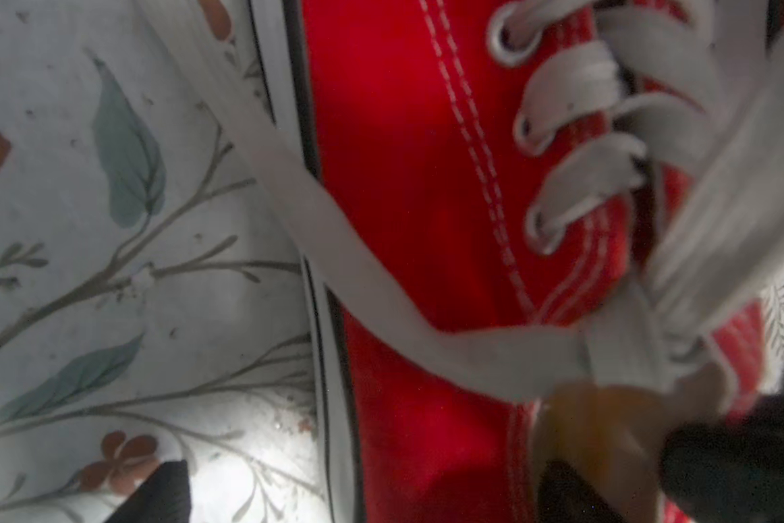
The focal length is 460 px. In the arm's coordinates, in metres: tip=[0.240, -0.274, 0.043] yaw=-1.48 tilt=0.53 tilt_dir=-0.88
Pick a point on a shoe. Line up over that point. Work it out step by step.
Shoe: at (546, 222)
Spot straight below the gripper: (323, 430)
Error right in the image ≈ 0.023 m
Error up in the image ≈ 0.054 m
Image right, in the arm's axes = (cos(yaw), sin(yaw)) = (cos(-1.48), sin(-1.48)) = (0.091, -0.996)
Image up, in the arm's axes = (-sin(yaw), cos(yaw)) = (0.996, 0.091)
Move = error right × image right + error up × image up = 0.023 × (0.091, -0.996) + 0.054 × (0.996, 0.091) = (0.056, -0.018) m
New position = tip + move = (0.240, -0.274) + (0.056, -0.018) = (0.296, -0.292) m
Length of the move = √(0.056² + (-0.018)²) = 0.059 m
Lined up before the move (within 0.02 m)? 0.059 ≥ 0.02, so no
